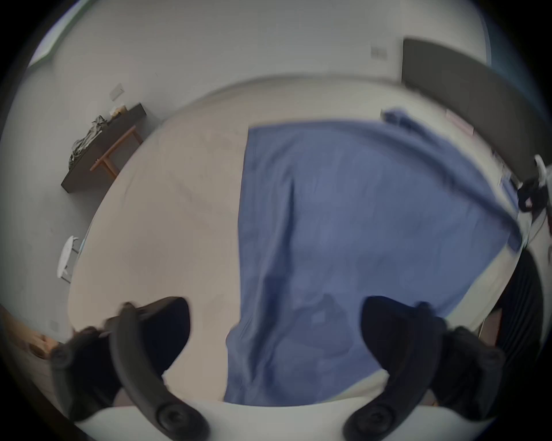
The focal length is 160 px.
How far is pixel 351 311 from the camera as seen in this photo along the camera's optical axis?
0.147m

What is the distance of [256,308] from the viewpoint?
0.159 meters

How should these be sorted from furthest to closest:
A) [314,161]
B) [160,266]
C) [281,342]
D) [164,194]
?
1. [164,194]
2. [314,161]
3. [160,266]
4. [281,342]

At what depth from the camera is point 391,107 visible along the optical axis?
423 millimetres

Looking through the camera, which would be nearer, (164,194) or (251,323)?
(251,323)

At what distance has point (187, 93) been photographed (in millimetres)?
892

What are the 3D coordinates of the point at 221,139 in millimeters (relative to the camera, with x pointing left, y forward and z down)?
(153, 402, -228)

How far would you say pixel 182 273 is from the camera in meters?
0.206

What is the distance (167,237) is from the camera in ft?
0.806

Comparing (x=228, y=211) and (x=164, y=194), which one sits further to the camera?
(x=164, y=194)

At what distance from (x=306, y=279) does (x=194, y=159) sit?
385 millimetres

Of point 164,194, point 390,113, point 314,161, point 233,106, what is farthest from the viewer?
point 233,106

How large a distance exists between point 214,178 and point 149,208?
175mm

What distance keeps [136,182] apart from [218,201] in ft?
1.256

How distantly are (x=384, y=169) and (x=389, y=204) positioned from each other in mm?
86

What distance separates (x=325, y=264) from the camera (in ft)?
0.600

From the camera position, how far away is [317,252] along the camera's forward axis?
193 millimetres

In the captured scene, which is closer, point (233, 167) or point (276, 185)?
point (276, 185)

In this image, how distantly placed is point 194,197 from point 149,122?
145.7cm

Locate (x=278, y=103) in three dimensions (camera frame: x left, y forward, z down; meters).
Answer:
(-0.008, 0.506, -0.440)

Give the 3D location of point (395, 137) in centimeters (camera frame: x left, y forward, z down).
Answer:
(-30.0, 30.5, -21.0)

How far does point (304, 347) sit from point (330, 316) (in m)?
0.044

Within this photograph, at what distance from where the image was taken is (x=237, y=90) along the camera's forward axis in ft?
2.613
